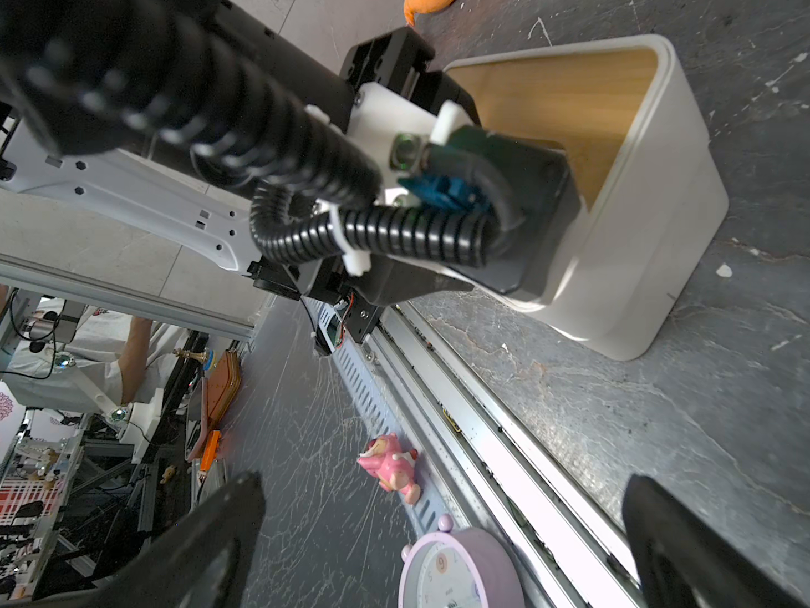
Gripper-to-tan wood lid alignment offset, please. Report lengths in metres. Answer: right by 0.055m / up by 0.080m
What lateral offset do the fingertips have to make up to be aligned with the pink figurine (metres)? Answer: left by 0.052m
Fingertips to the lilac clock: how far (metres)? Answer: about 0.201m
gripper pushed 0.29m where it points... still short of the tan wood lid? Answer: no
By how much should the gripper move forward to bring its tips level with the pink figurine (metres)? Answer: about 0.152m
